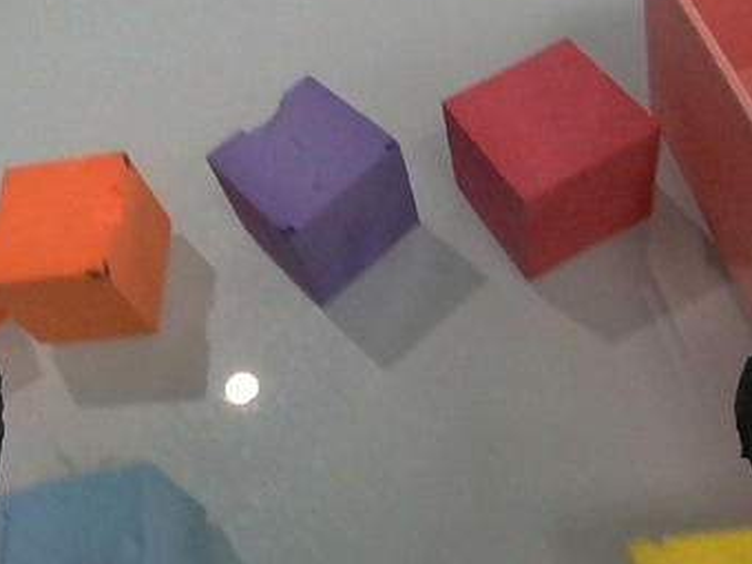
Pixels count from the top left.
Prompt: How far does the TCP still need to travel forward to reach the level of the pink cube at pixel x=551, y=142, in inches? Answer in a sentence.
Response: Ignoring sideways offset, the pink cube at pixel x=551, y=142 is ahead of the fingertips along the tool axis by 8.7 inches.

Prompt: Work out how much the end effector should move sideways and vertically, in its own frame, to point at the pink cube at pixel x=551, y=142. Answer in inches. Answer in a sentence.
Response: The alignment correction needed for the pink cube at pixel x=551, y=142 in the gripper frame is 4.0 inches right and 3.2 inches down.

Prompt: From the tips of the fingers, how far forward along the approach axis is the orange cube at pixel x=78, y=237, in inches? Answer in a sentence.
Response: The orange cube at pixel x=78, y=237 lies ahead of the gripper tips, along the gripper axis, by 9.2 inches.

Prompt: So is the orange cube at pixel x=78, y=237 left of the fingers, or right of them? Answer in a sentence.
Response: To line up with the orange cube at pixel x=78, y=237, the gripper must shift left.

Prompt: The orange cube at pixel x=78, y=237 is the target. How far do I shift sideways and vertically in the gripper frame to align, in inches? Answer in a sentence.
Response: The sideways and vertical offset from the gripper's axis to the orange cube at pixel x=78, y=237 is 3.4 inches left and 5.3 inches down.

